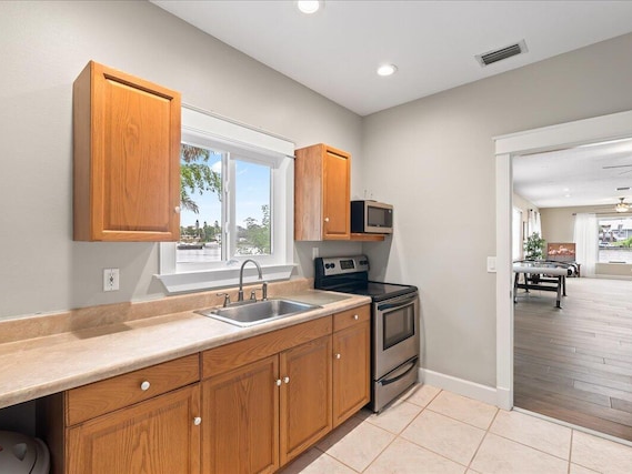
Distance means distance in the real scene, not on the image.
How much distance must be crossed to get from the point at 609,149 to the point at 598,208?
8.92 m

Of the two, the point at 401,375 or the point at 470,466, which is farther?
the point at 401,375

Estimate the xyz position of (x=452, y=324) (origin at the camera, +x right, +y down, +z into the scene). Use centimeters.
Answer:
(124, 79, 283)

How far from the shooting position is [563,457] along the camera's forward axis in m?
1.93

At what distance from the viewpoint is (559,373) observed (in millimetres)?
3156

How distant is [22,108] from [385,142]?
2.78 meters

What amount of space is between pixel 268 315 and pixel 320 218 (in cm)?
87

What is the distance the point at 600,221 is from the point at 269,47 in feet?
45.1

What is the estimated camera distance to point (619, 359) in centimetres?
353

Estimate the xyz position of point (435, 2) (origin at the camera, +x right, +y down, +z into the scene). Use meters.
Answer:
(0.70, -1.37, 1.83)

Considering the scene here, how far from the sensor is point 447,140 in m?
2.88

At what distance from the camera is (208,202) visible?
2.31 meters

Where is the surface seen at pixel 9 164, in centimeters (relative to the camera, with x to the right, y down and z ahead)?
(-135, -32, 146)

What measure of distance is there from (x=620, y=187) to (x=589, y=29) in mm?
7684

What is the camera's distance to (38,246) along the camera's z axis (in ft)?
5.04

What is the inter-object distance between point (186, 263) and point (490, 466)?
229cm

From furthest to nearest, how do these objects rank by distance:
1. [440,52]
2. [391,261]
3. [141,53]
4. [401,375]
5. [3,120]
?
[391,261] > [401,375] > [440,52] > [141,53] > [3,120]

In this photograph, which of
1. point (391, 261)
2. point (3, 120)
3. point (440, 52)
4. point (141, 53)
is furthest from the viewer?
point (391, 261)

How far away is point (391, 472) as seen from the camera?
6.10 ft

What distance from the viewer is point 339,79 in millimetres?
2754

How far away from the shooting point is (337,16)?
1975 mm

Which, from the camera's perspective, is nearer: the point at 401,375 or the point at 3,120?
the point at 3,120

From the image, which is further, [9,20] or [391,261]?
[391,261]
